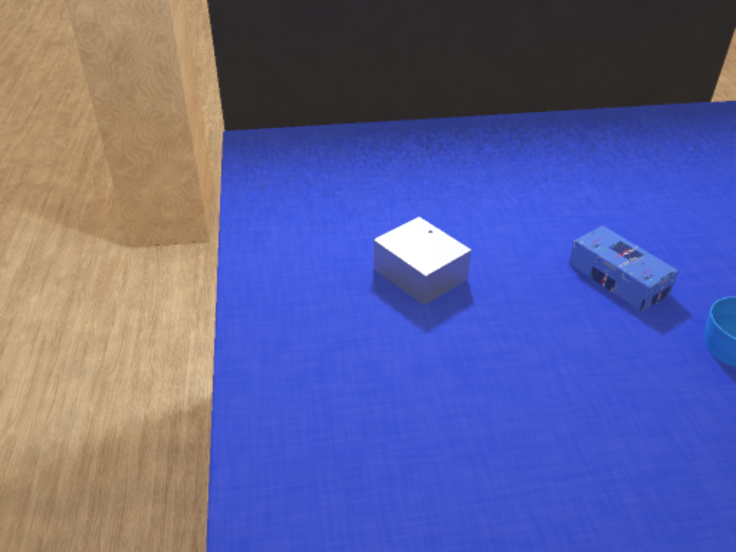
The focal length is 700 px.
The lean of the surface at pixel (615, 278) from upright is 1 degree.
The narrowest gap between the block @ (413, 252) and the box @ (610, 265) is 11.3 cm.
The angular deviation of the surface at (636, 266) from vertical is 90 degrees.
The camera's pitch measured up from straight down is 51 degrees.
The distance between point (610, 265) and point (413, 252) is 19.6 cm.
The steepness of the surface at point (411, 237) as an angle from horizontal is 0 degrees.
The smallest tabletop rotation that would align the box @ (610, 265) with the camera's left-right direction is 54 degrees.
